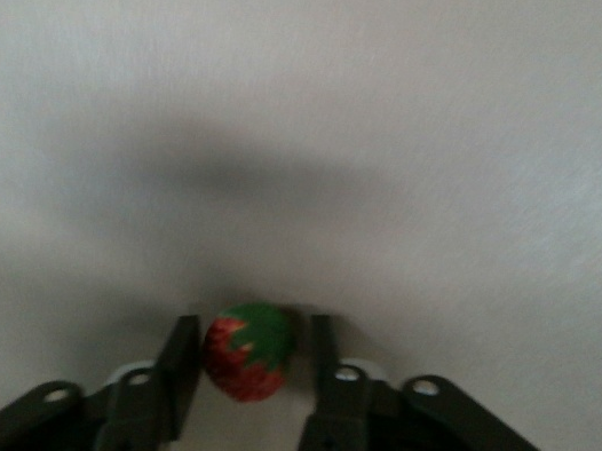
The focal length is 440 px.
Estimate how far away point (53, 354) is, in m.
0.187
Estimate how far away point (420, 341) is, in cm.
15.2
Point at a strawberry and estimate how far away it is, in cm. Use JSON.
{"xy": [248, 341], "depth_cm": 13.7}
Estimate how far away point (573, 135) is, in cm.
14.4
